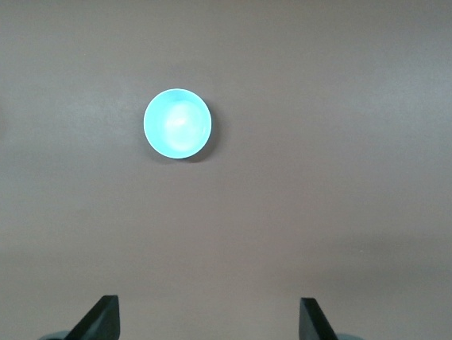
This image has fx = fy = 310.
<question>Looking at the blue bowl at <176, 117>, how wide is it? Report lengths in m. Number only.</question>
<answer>0.118</answer>
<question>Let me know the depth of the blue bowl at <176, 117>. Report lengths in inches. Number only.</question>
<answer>22.4</answer>
